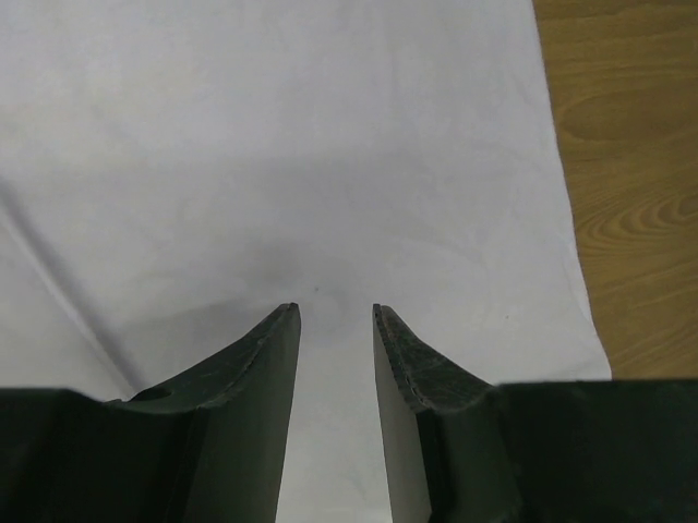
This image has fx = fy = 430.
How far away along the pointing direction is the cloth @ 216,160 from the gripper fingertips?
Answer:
5.8 centimeters
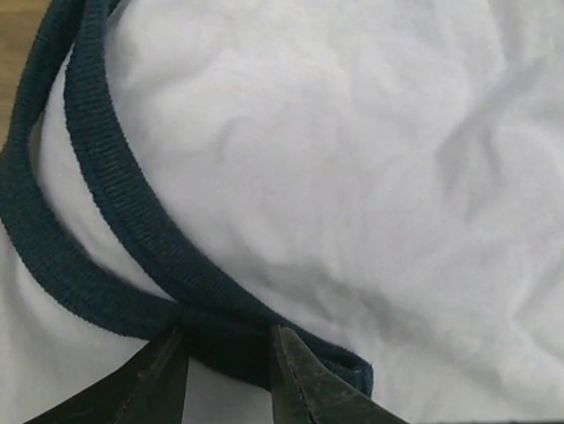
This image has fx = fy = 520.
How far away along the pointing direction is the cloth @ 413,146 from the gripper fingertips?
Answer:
4.7 centimeters
